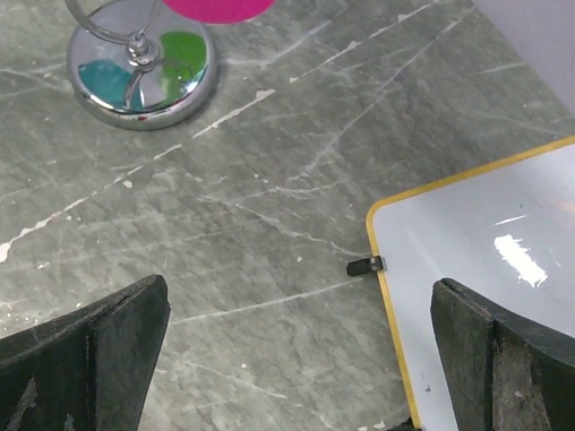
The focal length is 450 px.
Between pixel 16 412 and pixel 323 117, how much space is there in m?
0.425

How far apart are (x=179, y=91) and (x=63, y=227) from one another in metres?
0.168

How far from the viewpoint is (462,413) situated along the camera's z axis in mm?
117

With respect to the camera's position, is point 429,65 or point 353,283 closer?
point 353,283

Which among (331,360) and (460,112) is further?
(460,112)

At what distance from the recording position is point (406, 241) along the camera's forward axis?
0.385m

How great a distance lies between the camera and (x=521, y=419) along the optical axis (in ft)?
0.277

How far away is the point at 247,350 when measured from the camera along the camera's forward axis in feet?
1.288

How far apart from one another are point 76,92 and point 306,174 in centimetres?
23.8

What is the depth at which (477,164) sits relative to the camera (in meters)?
0.462

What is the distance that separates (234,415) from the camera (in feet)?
1.233

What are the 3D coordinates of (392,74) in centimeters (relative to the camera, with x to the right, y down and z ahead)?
(11.6, -15.6, 49.0)

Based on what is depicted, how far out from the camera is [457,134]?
472mm

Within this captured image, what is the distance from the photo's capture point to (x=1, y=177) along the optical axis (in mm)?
428

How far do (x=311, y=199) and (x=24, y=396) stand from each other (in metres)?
0.373

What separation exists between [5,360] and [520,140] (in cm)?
51.1

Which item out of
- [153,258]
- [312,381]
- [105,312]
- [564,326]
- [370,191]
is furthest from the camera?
[370,191]

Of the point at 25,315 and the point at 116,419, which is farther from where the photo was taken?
the point at 25,315

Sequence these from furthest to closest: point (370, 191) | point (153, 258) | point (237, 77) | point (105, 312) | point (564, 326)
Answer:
point (237, 77), point (370, 191), point (153, 258), point (564, 326), point (105, 312)

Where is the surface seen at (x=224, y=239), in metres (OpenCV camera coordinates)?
(-0.058, 0.023, 0.422)

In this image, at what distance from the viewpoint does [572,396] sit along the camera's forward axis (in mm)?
68

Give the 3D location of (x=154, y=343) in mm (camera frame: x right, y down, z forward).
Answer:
(-41, 39, 137)

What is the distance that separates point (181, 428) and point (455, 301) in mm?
322
